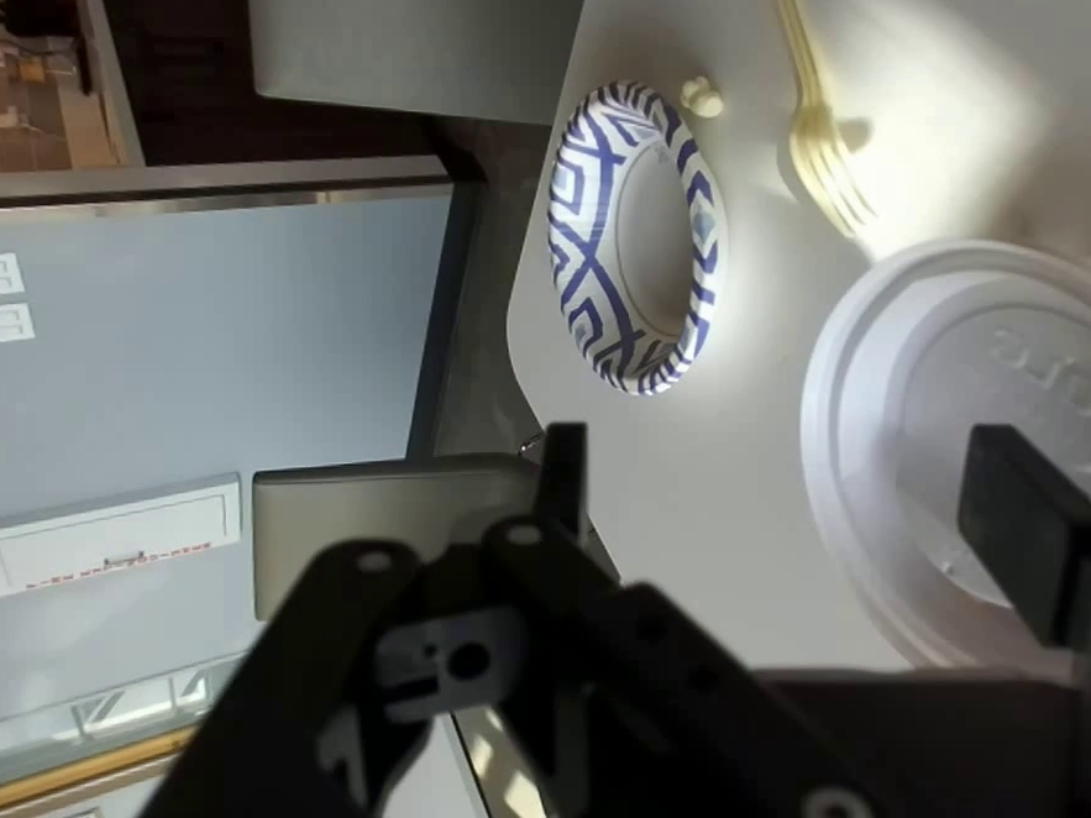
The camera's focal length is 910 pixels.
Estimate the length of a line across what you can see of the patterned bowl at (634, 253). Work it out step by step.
True span: about 14.7 cm
Edges: (629, 81), (644, 395)
Span in the image = sqrt((644 - 629)^2 + (395 - 81)^2) = 314 px
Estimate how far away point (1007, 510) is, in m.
0.145
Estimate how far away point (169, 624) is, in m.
3.006
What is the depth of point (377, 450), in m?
2.949
